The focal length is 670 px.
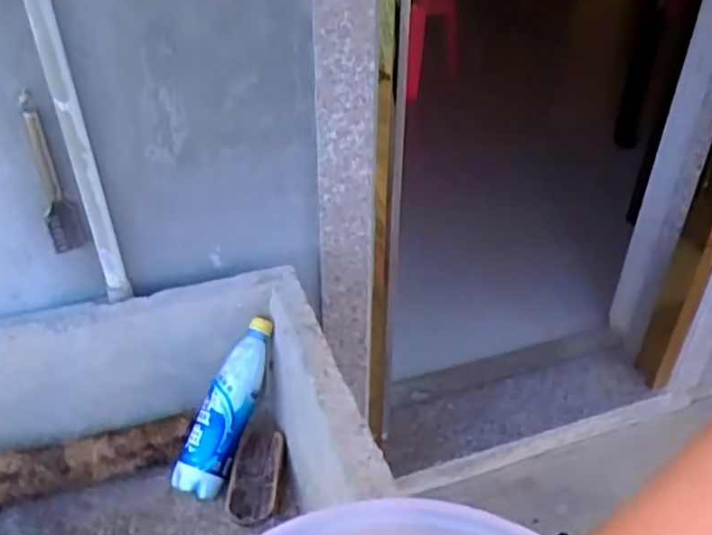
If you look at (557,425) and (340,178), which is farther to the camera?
(557,425)

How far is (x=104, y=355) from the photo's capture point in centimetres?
83.6

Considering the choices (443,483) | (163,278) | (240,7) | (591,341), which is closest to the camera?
(240,7)

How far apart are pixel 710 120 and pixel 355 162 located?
822 millimetres

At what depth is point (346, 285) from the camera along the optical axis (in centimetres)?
103.8

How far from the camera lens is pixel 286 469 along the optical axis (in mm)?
870

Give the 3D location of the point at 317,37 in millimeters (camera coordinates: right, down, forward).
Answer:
(-45, -272, 788)

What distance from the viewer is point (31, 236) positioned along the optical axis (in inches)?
31.91

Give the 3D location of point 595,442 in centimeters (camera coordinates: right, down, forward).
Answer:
(57.1, 41.6, 158.4)

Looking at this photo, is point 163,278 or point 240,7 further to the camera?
point 163,278

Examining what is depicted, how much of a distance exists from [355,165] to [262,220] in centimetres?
15.0

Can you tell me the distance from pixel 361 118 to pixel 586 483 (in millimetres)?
1077

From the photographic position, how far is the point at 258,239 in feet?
3.01

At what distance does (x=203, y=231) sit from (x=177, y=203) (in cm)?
5.4

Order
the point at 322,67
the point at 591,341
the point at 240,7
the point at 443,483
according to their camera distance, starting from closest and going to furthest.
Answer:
1. the point at 240,7
2. the point at 322,67
3. the point at 443,483
4. the point at 591,341

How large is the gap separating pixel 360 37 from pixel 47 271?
0.48 metres

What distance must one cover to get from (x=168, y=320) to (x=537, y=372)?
3.609ft

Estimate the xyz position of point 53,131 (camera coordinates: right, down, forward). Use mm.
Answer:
(-331, -149, 733)

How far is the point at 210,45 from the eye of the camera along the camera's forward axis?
2.478 ft

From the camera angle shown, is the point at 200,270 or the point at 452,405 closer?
the point at 200,270

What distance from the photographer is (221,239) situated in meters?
0.90

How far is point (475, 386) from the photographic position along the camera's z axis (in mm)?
1626

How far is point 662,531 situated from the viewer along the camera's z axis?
329 mm
